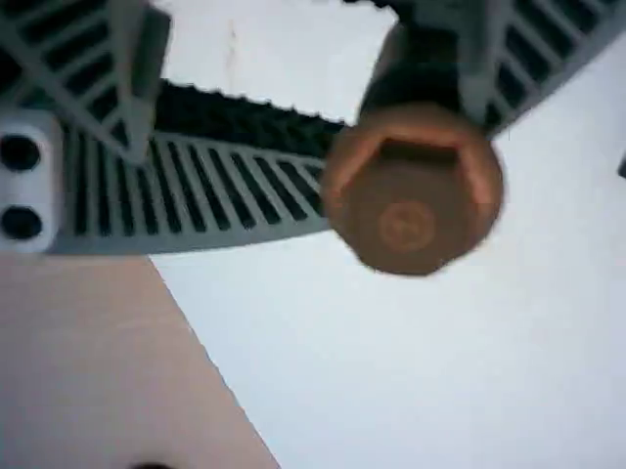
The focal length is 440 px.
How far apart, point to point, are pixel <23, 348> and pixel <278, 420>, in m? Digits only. 0.147
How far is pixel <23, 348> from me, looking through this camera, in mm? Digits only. 236
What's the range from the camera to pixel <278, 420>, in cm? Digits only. 26.9
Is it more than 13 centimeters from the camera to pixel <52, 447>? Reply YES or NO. YES
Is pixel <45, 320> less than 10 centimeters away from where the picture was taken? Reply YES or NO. NO
